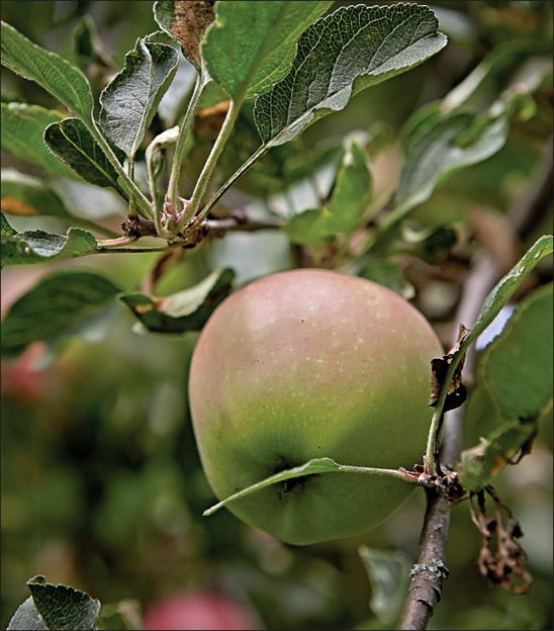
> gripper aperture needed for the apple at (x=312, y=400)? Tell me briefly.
Looks like 0.073 m.
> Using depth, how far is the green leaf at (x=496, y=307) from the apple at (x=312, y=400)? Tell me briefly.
Looks like 0.051 m.
